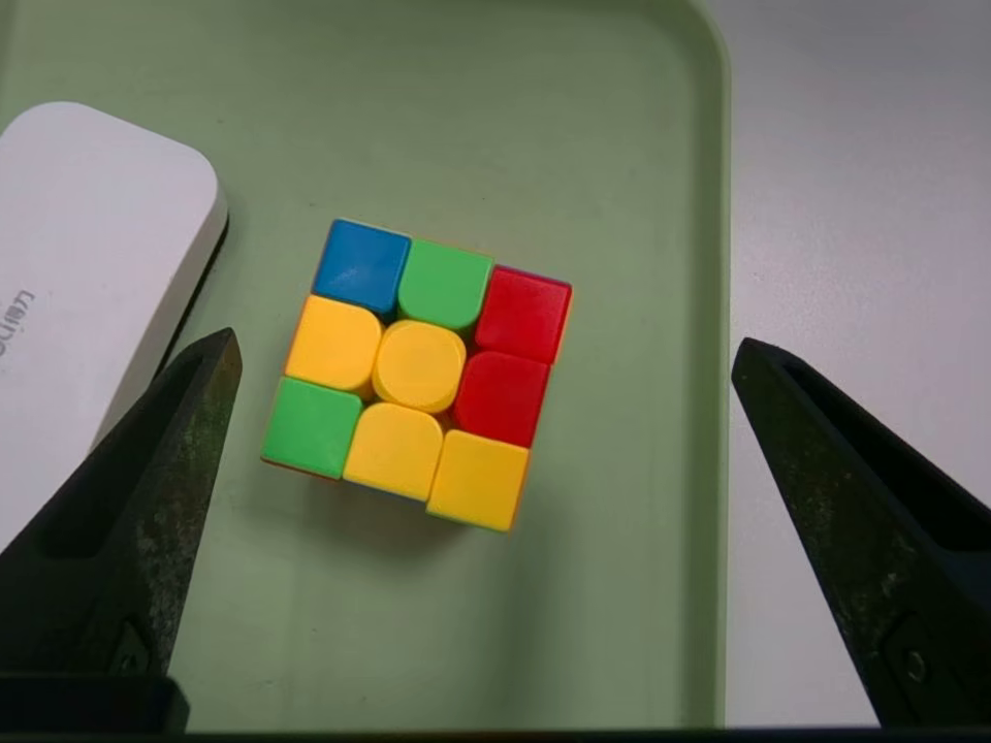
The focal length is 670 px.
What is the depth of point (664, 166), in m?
0.208
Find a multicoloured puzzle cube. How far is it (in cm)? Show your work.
Position in the image: (407, 406)
Edges: (292, 342), (541, 406)
Apparent size = √((541 - 292)² + (406 - 342)²) = 257 px
Physical size ≈ 5.4 cm
Depth = focal length · physical size / apparent size = 670 · 5.4 / 257 = 14.1 cm
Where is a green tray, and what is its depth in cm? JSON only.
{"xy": [494, 125], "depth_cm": 20.8}
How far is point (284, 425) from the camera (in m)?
0.139
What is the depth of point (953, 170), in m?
0.211
